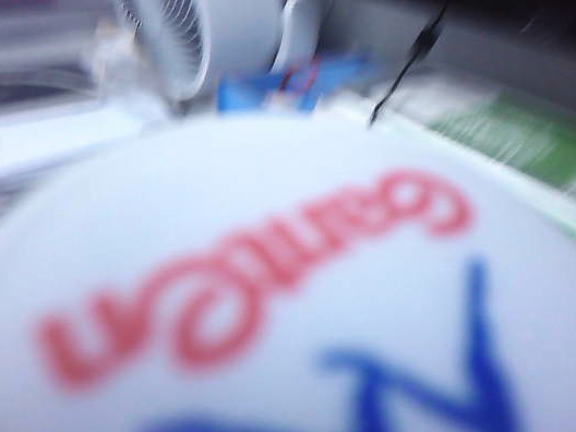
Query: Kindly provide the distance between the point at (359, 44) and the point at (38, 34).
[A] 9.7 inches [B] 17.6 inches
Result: [B] 17.6 inches
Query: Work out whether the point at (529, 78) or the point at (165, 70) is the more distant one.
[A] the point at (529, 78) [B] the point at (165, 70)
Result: [B] the point at (165, 70)
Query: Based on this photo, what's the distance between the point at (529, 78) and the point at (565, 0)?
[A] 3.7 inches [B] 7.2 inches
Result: [A] 3.7 inches
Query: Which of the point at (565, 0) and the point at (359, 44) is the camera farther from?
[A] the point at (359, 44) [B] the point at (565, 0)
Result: [A] the point at (359, 44)
